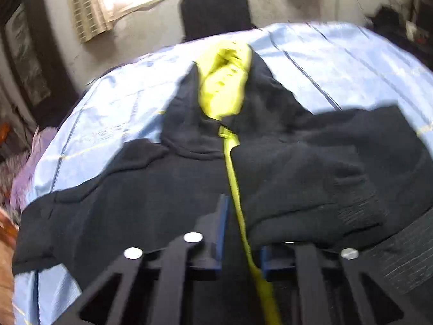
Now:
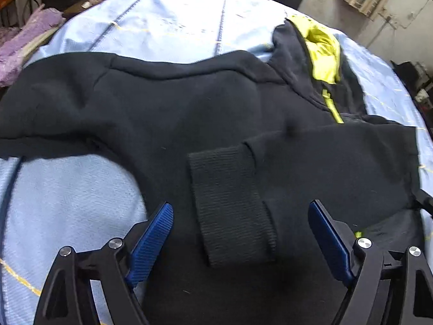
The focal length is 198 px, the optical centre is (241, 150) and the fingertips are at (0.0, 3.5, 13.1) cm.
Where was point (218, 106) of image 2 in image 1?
[101, 213]
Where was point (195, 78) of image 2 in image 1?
[93, 193]
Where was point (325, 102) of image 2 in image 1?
[221, 144]
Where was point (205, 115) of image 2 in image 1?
[93, 225]
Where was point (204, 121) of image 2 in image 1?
[94, 230]
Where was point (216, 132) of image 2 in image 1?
[101, 236]
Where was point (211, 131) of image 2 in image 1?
[98, 236]
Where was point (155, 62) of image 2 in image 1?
[79, 185]
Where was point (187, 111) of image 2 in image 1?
[85, 225]
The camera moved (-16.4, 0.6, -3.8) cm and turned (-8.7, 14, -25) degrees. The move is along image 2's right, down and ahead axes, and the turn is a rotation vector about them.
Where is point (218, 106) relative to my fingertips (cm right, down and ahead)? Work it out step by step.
Match in image 1: (101, 213)
Lens distortion: too large to triangulate
Depth ≈ 15.5 cm
Right of the camera ≈ -1.9 cm
Down from the camera ≈ -3.6 cm
From the fingertips = (right, down, depth) - fingertips = (-1.9, -3.6, 15.5) - (0.0, 3.5, 13.1) = (-1.9, -7.1, 2.4) cm
Is that point where the fingertips would close? no
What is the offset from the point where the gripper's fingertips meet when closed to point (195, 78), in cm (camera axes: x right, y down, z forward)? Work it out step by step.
Match in image 1: (93, 193)
Lens distortion: too large to triangulate
Depth ≈ 16.5 cm
Right of the camera ≈ -4.1 cm
Down from the camera ≈ -6.4 cm
From the fingertips = (right, down, depth) - fingertips = (-4.1, -6.4, 16.5) - (0.0, 3.5, 13.1) = (-4.1, -9.9, 3.4) cm
Is that point where the fingertips would close? no
